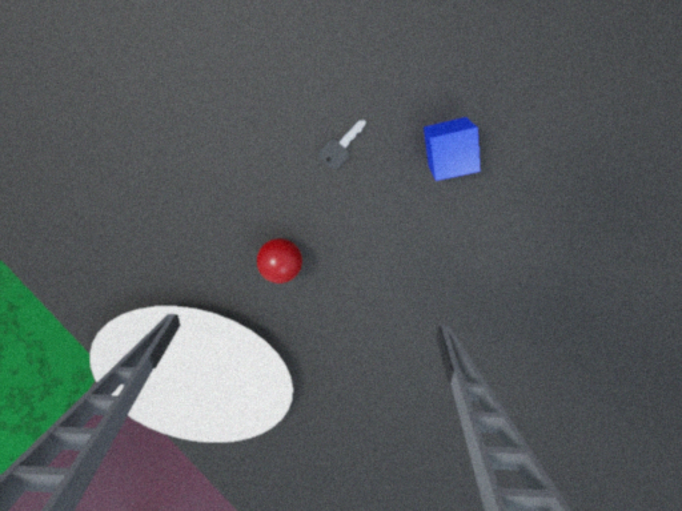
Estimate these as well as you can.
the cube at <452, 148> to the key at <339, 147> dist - 8.6 cm
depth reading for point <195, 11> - 25.8 cm
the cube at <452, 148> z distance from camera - 26.9 cm
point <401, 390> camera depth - 45.4 cm
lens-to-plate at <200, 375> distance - 44.7 cm
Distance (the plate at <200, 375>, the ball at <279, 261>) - 21.9 cm
